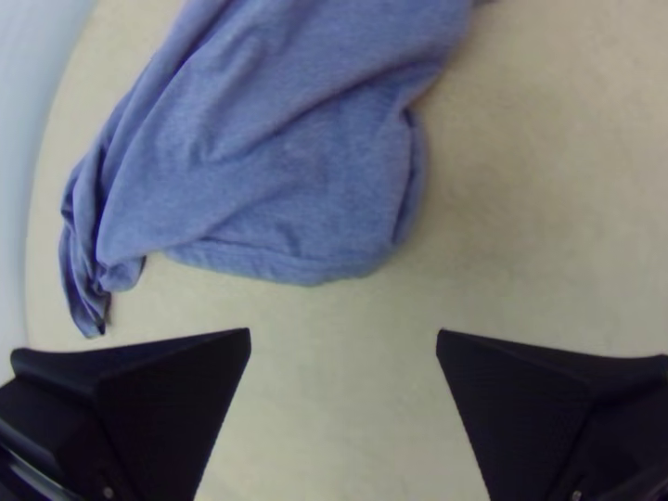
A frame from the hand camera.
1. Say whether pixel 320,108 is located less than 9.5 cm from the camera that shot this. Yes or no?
no
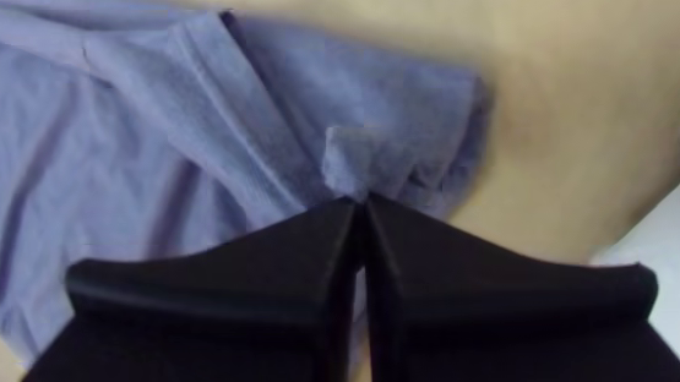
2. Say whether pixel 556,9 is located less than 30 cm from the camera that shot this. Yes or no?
yes
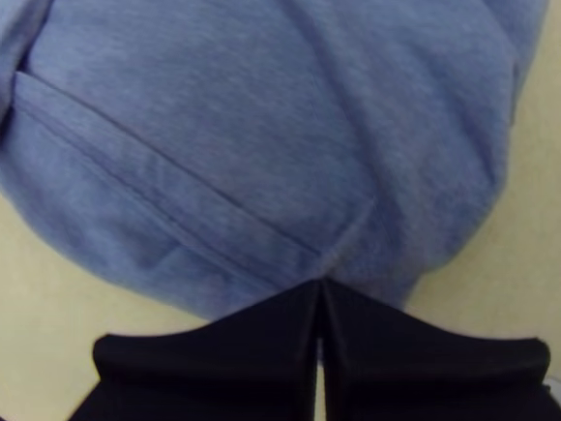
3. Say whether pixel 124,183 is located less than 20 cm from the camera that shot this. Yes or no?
yes
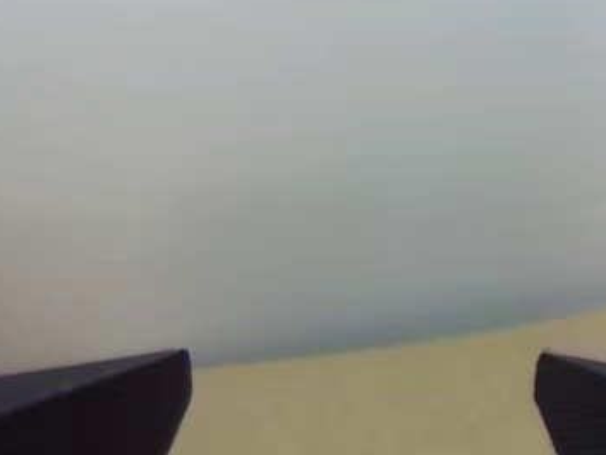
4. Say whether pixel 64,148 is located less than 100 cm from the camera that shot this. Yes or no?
yes
